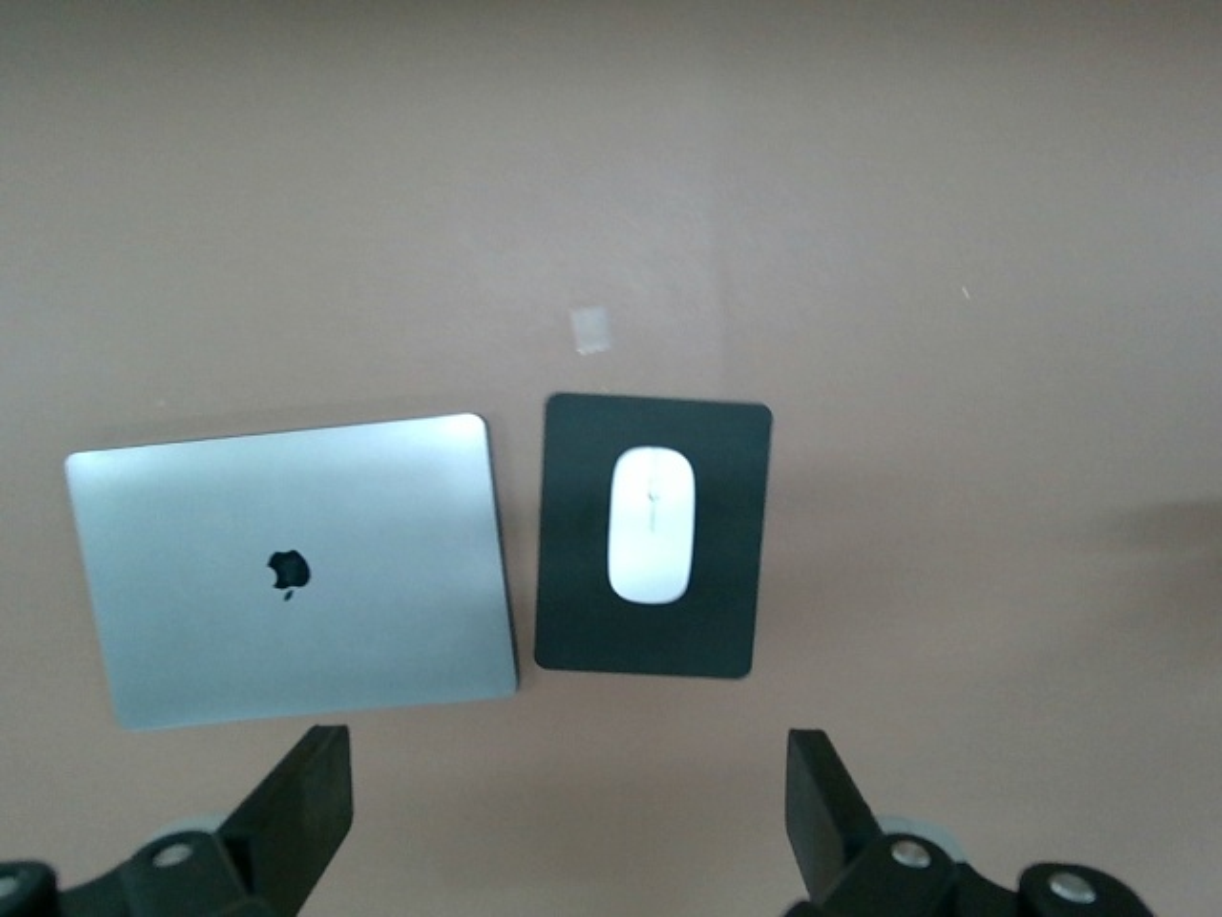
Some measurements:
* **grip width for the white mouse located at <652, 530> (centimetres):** 6.1
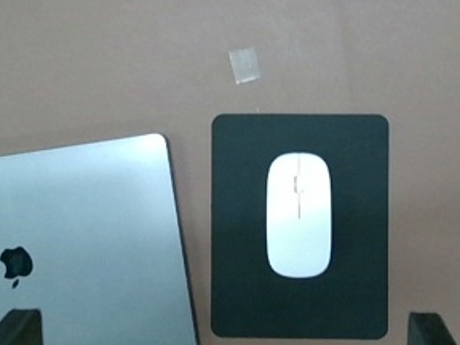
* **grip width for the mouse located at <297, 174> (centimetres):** 5.9
